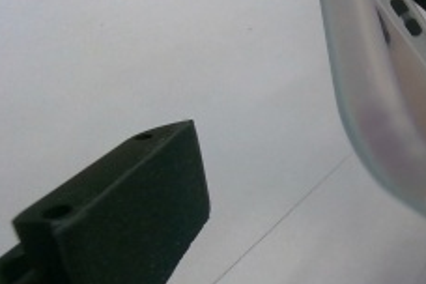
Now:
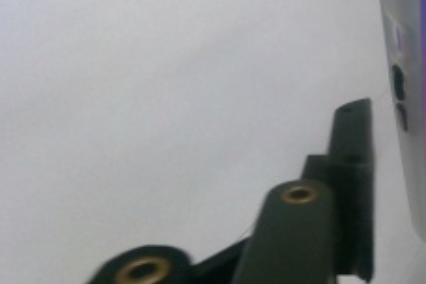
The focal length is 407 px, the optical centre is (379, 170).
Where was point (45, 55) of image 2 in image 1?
[1, 72]
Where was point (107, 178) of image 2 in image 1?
hidden
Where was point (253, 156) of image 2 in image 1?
[229, 195]
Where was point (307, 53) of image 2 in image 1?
[291, 93]
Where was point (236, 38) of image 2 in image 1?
[218, 72]
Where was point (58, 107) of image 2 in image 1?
[9, 130]
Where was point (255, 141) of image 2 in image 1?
[232, 179]
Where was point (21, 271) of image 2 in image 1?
out of view
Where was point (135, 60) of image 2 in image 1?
[106, 86]
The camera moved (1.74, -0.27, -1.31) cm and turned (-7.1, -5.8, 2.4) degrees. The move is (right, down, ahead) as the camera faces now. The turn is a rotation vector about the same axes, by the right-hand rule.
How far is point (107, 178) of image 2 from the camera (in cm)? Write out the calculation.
Same point in image 1: hidden, so can't triangulate
Estimated depth ~ 22.4 cm
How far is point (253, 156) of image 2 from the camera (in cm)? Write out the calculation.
Same point in image 1: (229, 195)
Lens distortion: small
Without the rotation = (229, 195) rotated by (7.1, 5.8, -2.4) degrees = (274, 150)
Disparity in x = 274 - 253 = 21 px
Pixels from centre = 274 - 379 = -105 px
Depth = (focal length * move right - pixels from centre * move ahead) / disparity = (407 * 1.74 - (-105) * (-1.31)) / 21 = (708.18 - 137.55) / 21 = 570.63 / 21 = 27.2 cm
